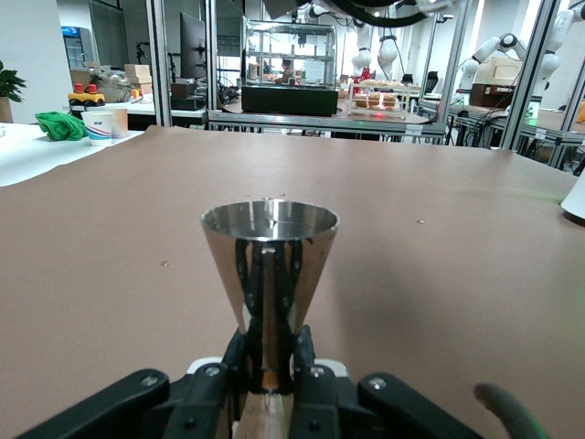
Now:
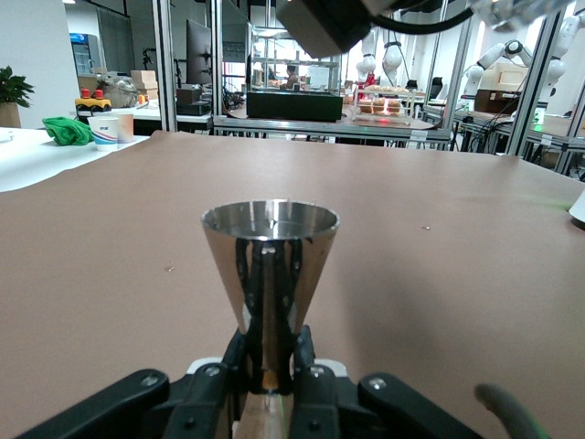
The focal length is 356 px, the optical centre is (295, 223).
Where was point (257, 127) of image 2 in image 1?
[252, 122]
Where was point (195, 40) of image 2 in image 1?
[189, 34]
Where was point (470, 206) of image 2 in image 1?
[464, 200]
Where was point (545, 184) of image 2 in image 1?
[538, 178]
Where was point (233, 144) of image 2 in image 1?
[228, 138]
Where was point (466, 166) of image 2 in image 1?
[461, 161]
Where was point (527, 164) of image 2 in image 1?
[521, 158]
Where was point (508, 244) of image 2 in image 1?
[501, 237]
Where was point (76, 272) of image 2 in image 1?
[72, 267]
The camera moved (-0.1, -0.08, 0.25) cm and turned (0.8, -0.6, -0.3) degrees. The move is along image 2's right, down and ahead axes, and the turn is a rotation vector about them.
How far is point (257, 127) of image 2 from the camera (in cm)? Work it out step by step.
Match in image 1: (252, 122)
Lens distortion: small
Without the rotation = (252, 122) rotated by (-0.8, 0.6, 0.3) degrees = (256, 127)
Shift in x = 256 − 257 = -1 px, too small to triangulate
Depth by eye ≈ 174.0 cm
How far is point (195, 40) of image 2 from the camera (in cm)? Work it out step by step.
Match in image 1: (189, 34)
Lens distortion: small
Without the rotation = (189, 34) rotated by (-0.8, 0.6, 0.3) degrees = (195, 40)
Shift in x = 195 − 195 = 0 px, too small to triangulate
Depth by eye ≈ 191.1 cm
